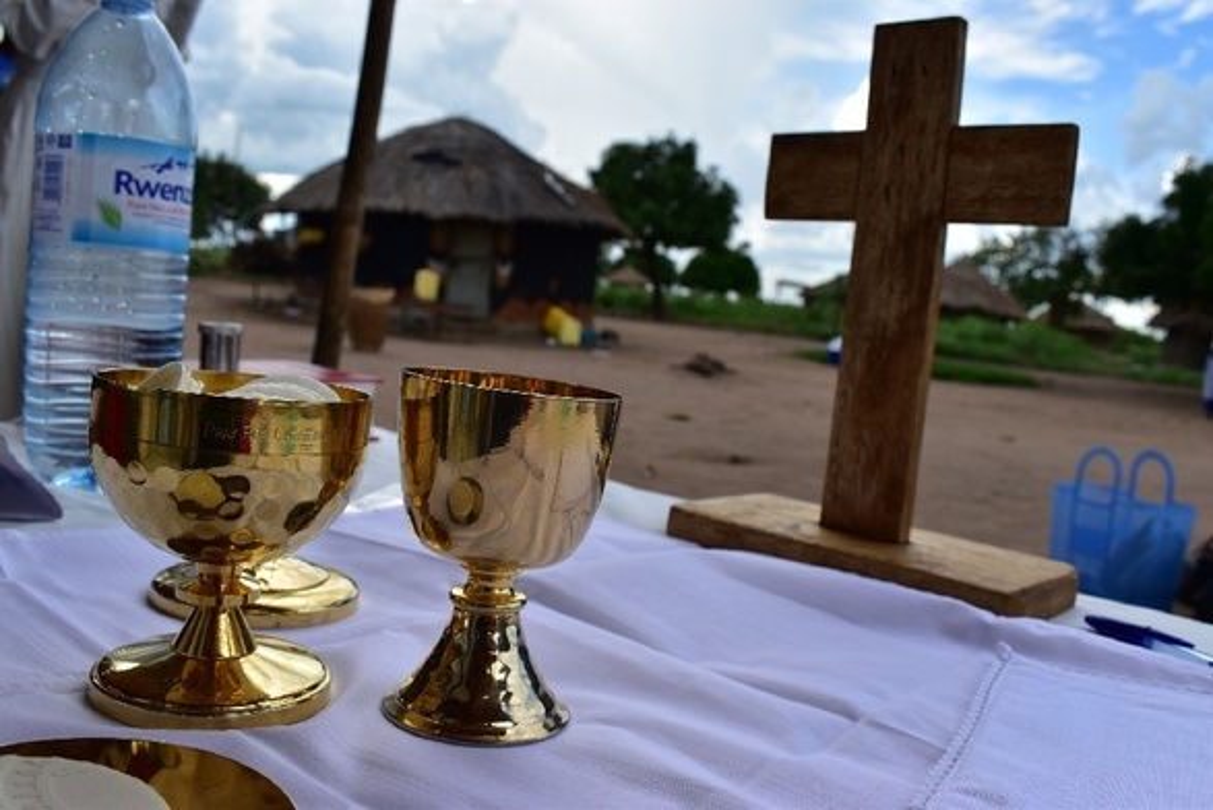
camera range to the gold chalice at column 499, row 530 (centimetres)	74.4
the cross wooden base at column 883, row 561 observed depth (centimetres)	99.9
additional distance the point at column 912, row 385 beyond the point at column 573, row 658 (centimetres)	22.1
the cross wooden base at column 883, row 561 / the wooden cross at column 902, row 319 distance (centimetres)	15.9
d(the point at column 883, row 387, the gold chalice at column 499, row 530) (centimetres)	39.1
